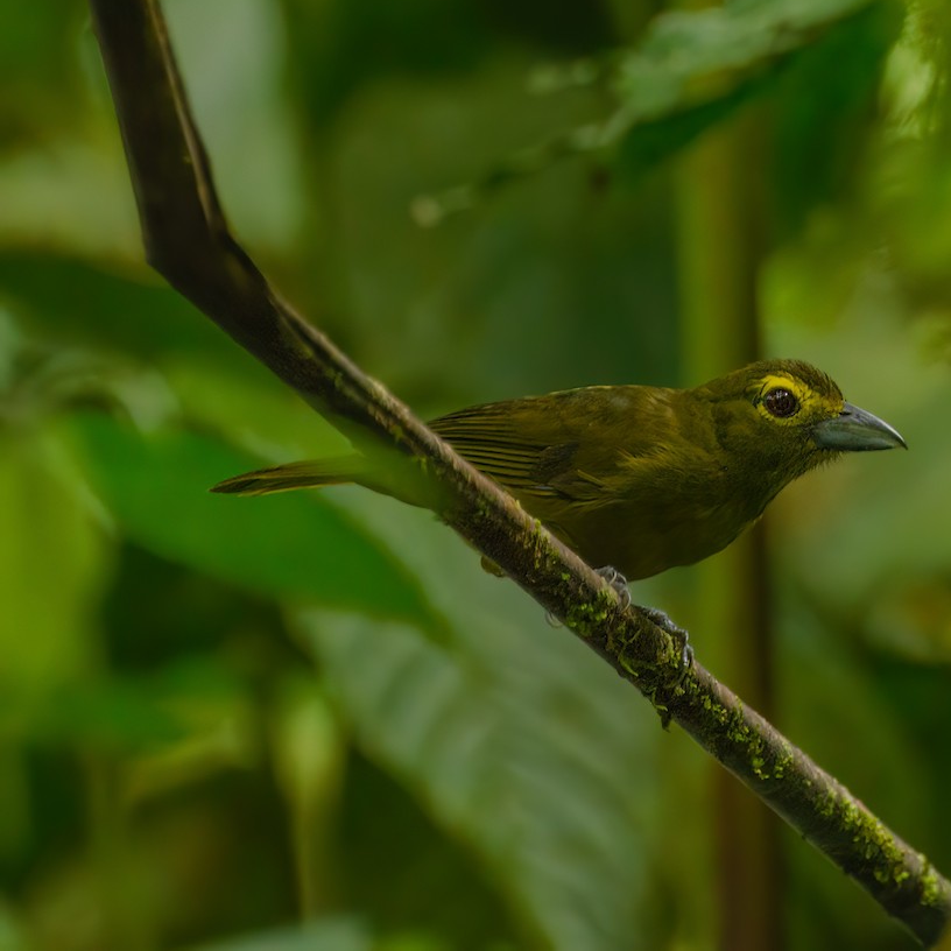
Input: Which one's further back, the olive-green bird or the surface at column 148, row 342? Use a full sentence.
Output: In terms of distance to the camera, between the olive-green bird and the surface at column 148, row 342 the larger belongs to the surface at column 148, row 342.
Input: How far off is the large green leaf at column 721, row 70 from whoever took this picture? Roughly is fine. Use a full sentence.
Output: The scene depth at the large green leaf at column 721, row 70 is 694 mm.
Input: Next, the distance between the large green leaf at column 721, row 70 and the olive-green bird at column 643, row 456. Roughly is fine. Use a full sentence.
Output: The Euclidean distance from the large green leaf at column 721, row 70 to the olive-green bird at column 643, row 456 measures 141 mm.
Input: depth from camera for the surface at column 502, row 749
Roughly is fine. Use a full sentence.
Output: The surface at column 502, row 749 is at a depth of 834 mm.
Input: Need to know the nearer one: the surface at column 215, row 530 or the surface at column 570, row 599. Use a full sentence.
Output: Of the surface at column 215, row 530 and the surface at column 570, row 599, nearest the camera position is the surface at column 570, row 599.
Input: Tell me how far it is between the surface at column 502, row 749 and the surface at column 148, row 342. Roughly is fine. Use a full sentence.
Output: Measured point to point, the surface at column 502, row 749 and the surface at column 148, row 342 are 183 mm apart.
